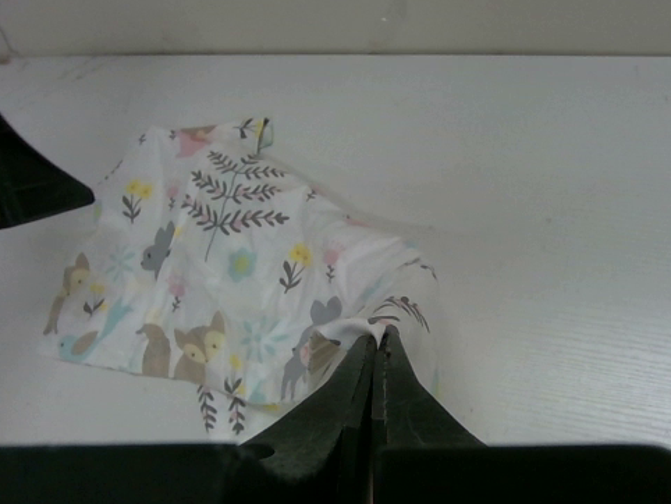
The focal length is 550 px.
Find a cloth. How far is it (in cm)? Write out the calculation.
Pixel: (222, 277)
Endpoints: (201, 416), (314, 188)
Span in the image = √((314 − 201)² + (416 − 188)²) = 254 px
Real span ≈ 19.9 cm
Depth = focal length × real span ÷ span in the image = 550 × 19.9 ÷ 254 = 43.1 cm
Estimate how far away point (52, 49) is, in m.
0.637
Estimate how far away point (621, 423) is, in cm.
33.1
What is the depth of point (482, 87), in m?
0.448
